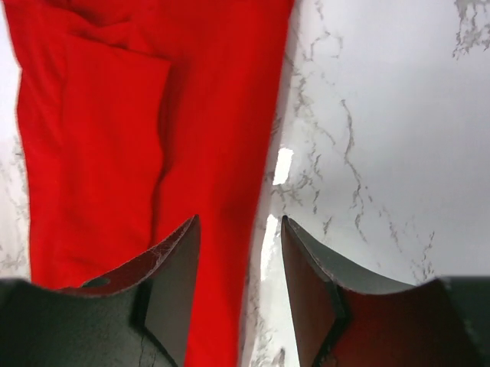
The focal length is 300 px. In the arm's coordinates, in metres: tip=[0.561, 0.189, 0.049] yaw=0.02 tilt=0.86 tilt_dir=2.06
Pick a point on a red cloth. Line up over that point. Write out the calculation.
Red cloth: at (147, 97)
Where the gripper would land: (262, 214)
Offset right in the picture ≈ -0.068 m
Offset up in the picture ≈ 0.069 m
Picture right, in the arm's axes = (cos(yaw), sin(yaw)) = (cos(0.02), sin(0.02)) = (1.000, 0.020)
Picture up, in the arm's axes = (-sin(yaw), cos(yaw)) = (-0.020, 1.000)
Move = offset right * picture right + offset up * picture up = -0.068 * (1.000, 0.020) + 0.069 * (-0.020, 1.000) = (-0.069, 0.068) m
Target = tip + move = (0.561, 0.189) + (-0.069, 0.068) = (0.492, 0.257) m
Length of the move = sqrt((-0.069)^2 + 0.068^2) = 0.097 m
Lined up before the move (within 0.02 m)? 0.097 >= 0.02, so no
